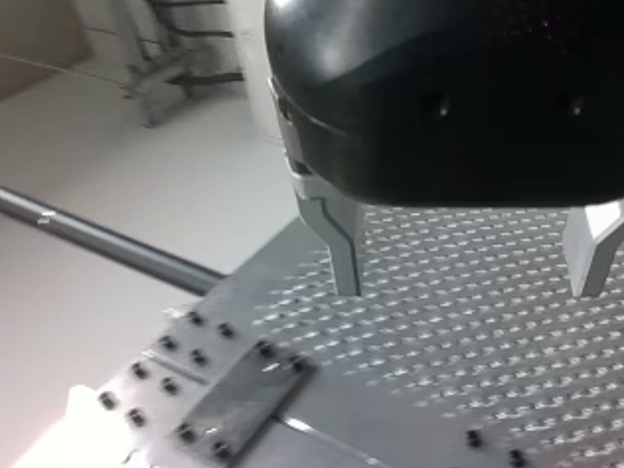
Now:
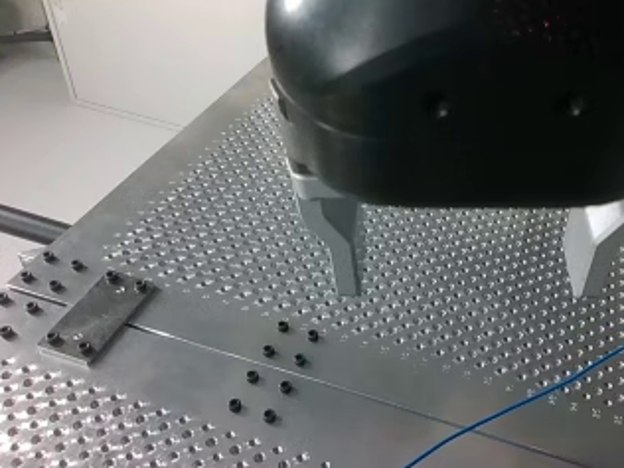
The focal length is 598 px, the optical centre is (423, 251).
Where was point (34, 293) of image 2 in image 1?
[174, 364]
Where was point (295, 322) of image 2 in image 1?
[489, 431]
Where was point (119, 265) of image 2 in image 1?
[273, 332]
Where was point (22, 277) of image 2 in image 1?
[164, 342]
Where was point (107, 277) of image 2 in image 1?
[257, 348]
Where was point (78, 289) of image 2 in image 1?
[222, 362]
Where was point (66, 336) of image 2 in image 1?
[200, 429]
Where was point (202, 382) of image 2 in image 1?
out of view
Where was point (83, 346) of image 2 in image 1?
[219, 447]
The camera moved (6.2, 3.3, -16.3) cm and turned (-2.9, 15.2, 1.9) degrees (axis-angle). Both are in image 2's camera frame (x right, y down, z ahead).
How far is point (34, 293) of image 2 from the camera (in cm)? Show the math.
Same point in image 1: (174, 364)
Lens distortion: small
With the camera's turn undone = (174, 364) rotated by (2.9, -15.2, -1.9) degrees = (-33, 361)
Disparity in y = 361 - 293 = 68 px
Pixels from centre = 361 - 251 = 110 px
Depth = (focal length * move down - pixels from centre * move ahead) / disparity = (598 * 3.3 - 110 * (-16.3)) / 68 = (1973.4 - (-1793)) / 68 = 3766.4 / 68 = 55.4 cm
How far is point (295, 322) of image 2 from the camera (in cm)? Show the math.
Same point in image 1: (489, 431)
Lens distortion: small
With the camera's turn undone = (489, 431) rotated by (2.9, -15.2, -1.9) degrees = (335, 399)
Disparity in y = 399 - 322 = 77 px
Pixels from centre = 399 - 251 = 148 px
Depth = (focal length * move down - pixels from centre * move ahead) / disparity = (598 * 3.3 - 148 * (-16.3)) / 77 = (1973.4 - (-2412.4)) / 77 = 4385.8 / 77 = 57.0 cm
